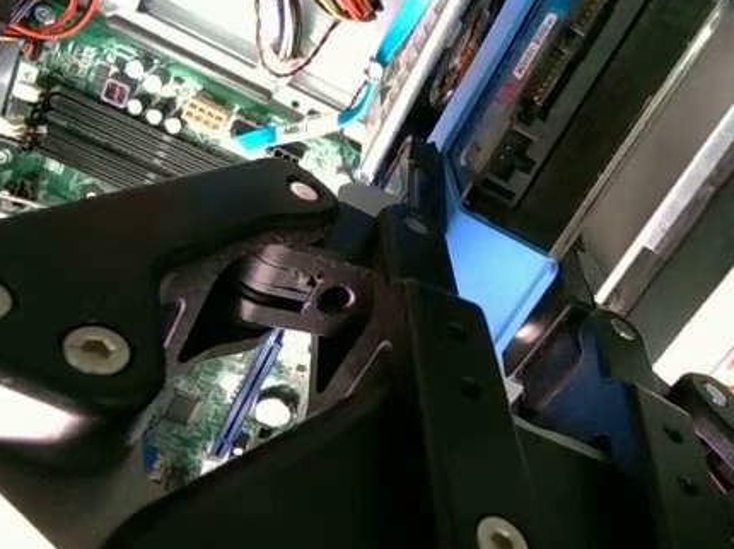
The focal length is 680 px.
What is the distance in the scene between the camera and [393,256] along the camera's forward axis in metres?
0.10

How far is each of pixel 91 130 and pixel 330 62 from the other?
11.6cm

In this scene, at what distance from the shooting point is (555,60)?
14.2cm

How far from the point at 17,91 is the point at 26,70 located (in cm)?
2.1

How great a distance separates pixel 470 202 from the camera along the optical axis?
14.9cm

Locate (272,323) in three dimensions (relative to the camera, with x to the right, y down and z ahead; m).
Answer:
(-0.015, 0.008, 0.108)

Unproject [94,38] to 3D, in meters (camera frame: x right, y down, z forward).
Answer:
(-0.122, -0.107, 0.314)

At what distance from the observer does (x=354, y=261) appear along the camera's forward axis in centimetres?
11.0

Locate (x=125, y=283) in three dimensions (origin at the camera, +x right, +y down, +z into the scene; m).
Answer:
(-0.027, 0.001, 0.077)

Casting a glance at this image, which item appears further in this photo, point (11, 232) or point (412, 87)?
point (412, 87)

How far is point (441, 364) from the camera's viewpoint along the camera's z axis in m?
0.08

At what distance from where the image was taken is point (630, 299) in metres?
0.19

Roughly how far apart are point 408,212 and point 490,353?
3.8 centimetres

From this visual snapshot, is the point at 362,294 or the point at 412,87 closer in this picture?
the point at 362,294

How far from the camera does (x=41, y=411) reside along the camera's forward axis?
0.06 metres

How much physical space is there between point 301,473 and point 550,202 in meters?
0.10

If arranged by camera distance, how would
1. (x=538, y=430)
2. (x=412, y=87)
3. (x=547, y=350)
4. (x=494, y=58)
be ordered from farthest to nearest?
(x=412, y=87)
(x=494, y=58)
(x=547, y=350)
(x=538, y=430)

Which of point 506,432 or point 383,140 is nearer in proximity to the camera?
point 506,432

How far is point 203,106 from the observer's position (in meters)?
0.32

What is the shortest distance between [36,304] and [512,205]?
0.346 feet

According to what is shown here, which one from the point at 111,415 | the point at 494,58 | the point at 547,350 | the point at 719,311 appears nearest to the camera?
the point at 111,415

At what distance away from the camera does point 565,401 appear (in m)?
0.11

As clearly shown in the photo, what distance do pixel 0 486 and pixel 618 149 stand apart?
13.0 centimetres
